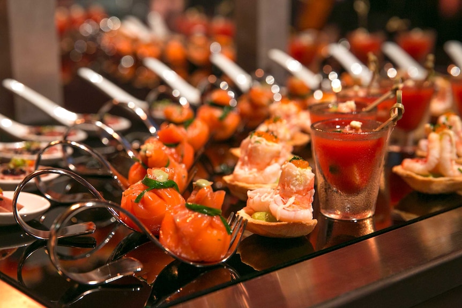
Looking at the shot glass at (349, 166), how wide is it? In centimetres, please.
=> The shot glass at (349, 166): about 4.5 cm.
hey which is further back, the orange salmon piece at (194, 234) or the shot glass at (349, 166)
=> That would be the shot glass.
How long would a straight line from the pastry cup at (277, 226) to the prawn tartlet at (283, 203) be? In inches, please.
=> Just about 0.6 in.
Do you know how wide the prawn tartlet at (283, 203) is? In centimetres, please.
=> It measures about 5.2 cm.
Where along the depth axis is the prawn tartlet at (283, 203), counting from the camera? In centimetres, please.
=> I'd estimate 55.9 cm.
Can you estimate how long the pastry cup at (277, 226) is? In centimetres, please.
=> That's around 4.8 cm.
